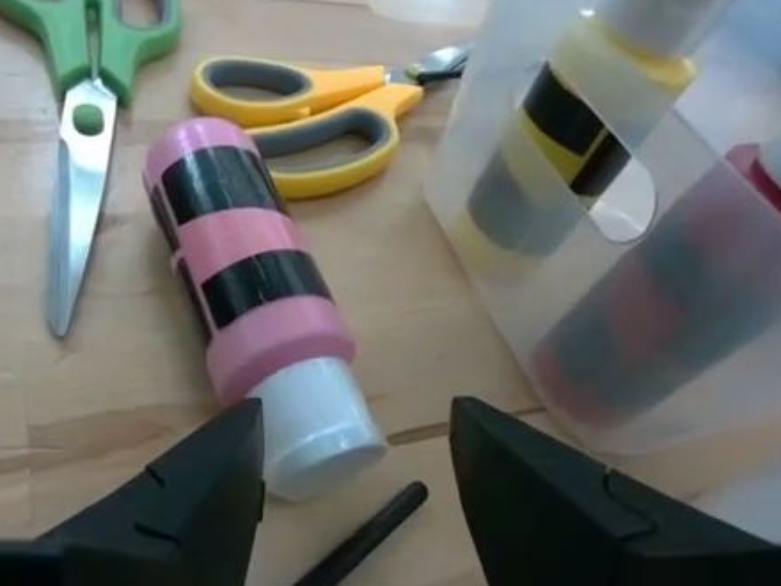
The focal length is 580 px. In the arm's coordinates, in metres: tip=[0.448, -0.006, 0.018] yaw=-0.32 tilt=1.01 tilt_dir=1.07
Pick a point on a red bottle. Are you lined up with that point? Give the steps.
Red bottle: at (677, 276)
Going straight down, the gripper lands at: (350, 437)
Offset right in the picture: about 0.067 m
Offset up in the picture: about 0.032 m
Picture right, in the arm's axes = (cos(yaw), sin(yaw)) = (cos(-0.32), sin(-0.32)) = (0.949, -0.315)
Picture up, in the arm's axes = (-sin(yaw), cos(yaw)) = (0.315, 0.949)
Move = offset right * picture right + offset up * picture up = 0.067 * (0.949, -0.315) + 0.032 * (0.315, 0.949) = (0.074, 0.009) m
Target = tip + move = (0.448, -0.006) + (0.074, 0.009) = (0.522, 0.003) m
Length of the move = sqrt(0.074^2 + 0.009^2) = 0.075 m
Lined up (within 0.02 m)? 0.075 >= 0.02, so no
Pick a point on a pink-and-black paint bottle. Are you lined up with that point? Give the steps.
Pink-and-black paint bottle: at (244, 297)
Going straight down, the gripper lands at: (350, 437)
Offset right in the picture: about -0.023 m
Offset up in the picture: about 0.029 m
Picture right, in the arm's axes = (cos(yaw), sin(yaw)) = (cos(-0.32), sin(-0.32)) = (0.949, -0.315)
Picture up, in the arm's axes = (-sin(yaw), cos(yaw)) = (0.315, 0.949)
Move = offset right * picture right + offset up * picture up = -0.023 * (0.949, -0.315) + 0.029 * (0.315, 0.949) = (-0.013, 0.035) m
Target = tip + move = (0.448, -0.006) + (-0.013, 0.035) = (0.435, 0.029) m
Length of the move = sqrt((-0.013)^2 + 0.035^2) = 0.037 m
Lined up (within 0.02 m)? 0.037 >= 0.02, so no
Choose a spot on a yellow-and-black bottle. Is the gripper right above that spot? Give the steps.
Yellow-and-black bottle: at (572, 116)
Going straight down, the gripper lands at: (350, 437)
Offset right in the picture: about 0.054 m
Offset up in the picture: about 0.082 m
Picture right, in the arm's axes = (cos(yaw), sin(yaw)) = (cos(-0.32), sin(-0.32)) = (0.949, -0.315)
Picture up, in the arm's axes = (-sin(yaw), cos(yaw)) = (0.315, 0.949)
Move = offset right * picture right + offset up * picture up = 0.054 * (0.949, -0.315) + 0.082 * (0.315, 0.949) = (0.077, 0.061) m
Target = tip + move = (0.448, -0.006) + (0.077, 0.061) = (0.525, 0.055) m
Length of the move = sqrt(0.077^2 + 0.061^2) = 0.098 m
Lined up (within 0.02 m)? 0.098 >= 0.02, so no
